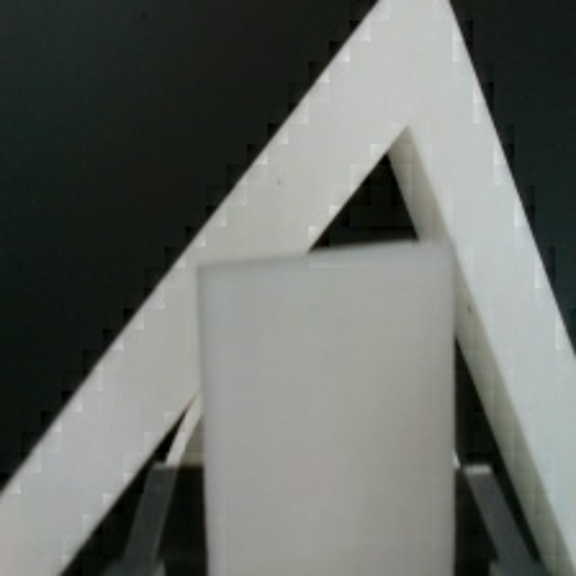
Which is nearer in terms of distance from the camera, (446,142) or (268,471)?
(268,471)

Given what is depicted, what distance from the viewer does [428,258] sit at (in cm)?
6.5

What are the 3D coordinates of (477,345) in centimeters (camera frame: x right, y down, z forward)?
(5.9, 1.1, 13.1)

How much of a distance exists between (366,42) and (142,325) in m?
0.077

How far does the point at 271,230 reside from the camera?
11.5 cm

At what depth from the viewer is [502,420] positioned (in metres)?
0.136

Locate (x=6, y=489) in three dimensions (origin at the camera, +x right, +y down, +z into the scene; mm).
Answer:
(-81, 33, 116)

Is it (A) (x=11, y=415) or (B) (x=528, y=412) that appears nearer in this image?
(B) (x=528, y=412)

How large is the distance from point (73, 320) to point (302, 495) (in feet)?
0.361

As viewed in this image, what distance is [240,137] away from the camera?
0.142 metres

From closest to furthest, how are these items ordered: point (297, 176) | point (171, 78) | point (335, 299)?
point (335, 299), point (297, 176), point (171, 78)

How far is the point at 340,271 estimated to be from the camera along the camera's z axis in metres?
0.064

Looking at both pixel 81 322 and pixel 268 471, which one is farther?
pixel 81 322

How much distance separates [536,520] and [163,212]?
0.143 metres

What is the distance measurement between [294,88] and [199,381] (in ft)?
0.217

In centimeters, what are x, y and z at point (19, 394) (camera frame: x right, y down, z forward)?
(-9.7, 2.2, 14.4)

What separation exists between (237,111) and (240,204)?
35 millimetres

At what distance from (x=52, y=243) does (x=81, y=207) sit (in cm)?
1.2

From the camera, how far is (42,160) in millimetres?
139

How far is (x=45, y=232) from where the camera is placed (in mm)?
141

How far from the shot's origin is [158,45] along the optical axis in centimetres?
13.9

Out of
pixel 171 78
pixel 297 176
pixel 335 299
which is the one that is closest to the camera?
pixel 335 299

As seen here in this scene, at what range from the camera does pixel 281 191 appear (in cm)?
11.5
